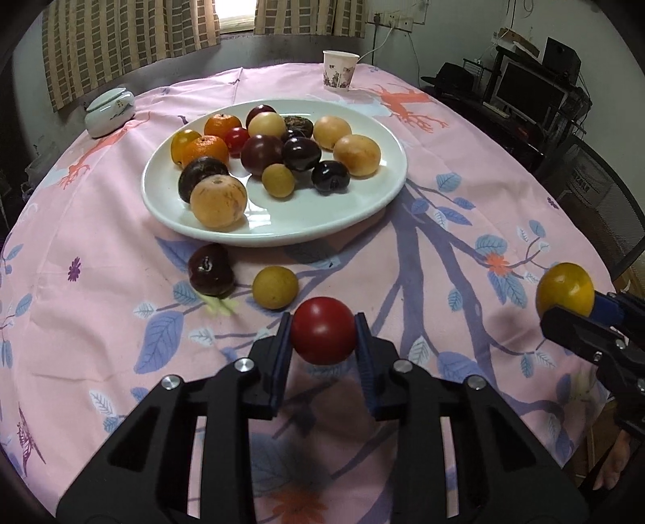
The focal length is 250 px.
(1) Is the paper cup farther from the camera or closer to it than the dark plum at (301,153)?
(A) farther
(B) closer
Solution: A
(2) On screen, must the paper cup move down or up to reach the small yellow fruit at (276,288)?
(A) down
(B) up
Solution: A
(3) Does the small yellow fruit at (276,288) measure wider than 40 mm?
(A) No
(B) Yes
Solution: A
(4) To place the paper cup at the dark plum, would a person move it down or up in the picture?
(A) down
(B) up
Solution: A
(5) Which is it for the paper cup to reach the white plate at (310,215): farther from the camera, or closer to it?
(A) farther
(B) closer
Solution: B
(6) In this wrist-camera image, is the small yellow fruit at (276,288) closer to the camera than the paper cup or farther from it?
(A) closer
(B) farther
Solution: A
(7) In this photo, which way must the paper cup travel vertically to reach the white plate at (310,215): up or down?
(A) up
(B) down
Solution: B
